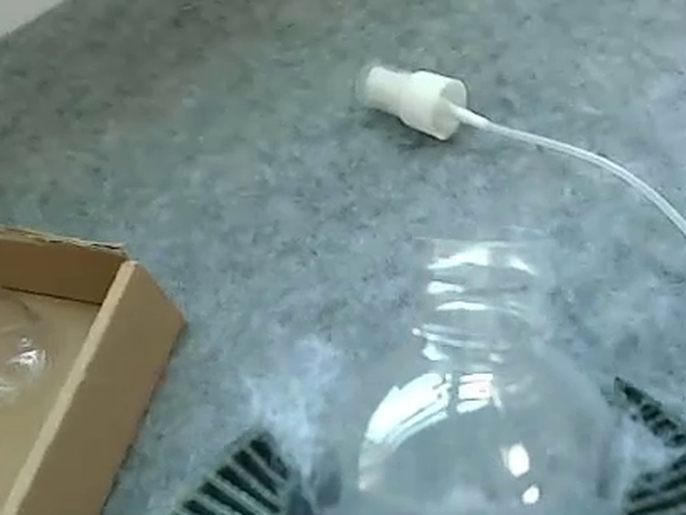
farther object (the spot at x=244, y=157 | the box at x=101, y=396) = spot at x=244, y=157
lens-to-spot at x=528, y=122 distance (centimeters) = 29.2
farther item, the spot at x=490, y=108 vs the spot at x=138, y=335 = spot at x=490, y=108
